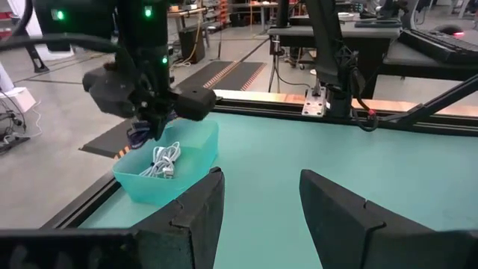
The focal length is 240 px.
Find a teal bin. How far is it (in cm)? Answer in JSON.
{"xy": [154, 190], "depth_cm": 37.2}
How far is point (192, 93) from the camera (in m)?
0.33
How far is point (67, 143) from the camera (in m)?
2.26
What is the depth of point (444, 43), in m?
0.77
